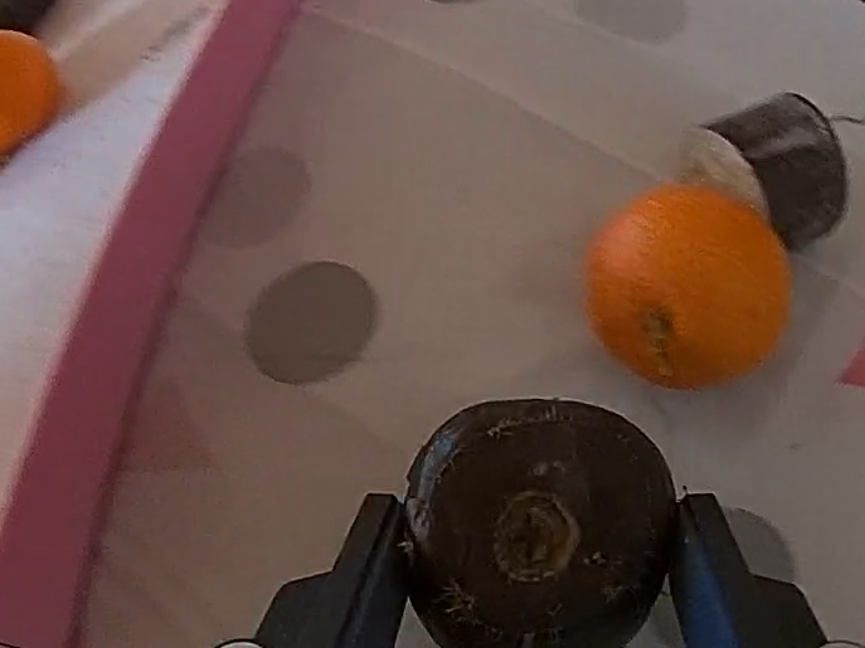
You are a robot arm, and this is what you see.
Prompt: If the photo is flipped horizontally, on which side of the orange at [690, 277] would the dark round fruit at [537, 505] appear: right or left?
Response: Right.

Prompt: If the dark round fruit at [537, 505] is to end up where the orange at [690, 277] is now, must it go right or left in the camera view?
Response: Right.

